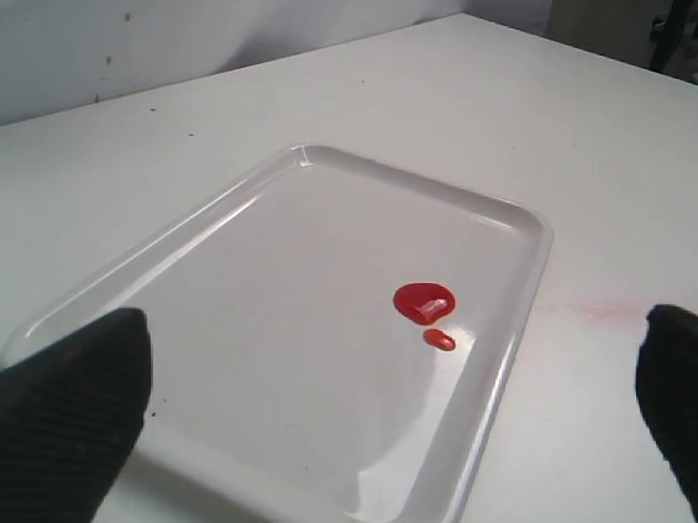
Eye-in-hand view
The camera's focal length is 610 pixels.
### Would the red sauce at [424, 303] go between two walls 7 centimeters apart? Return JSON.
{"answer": true}

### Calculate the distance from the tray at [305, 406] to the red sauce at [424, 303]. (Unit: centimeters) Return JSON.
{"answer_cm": 9.4}

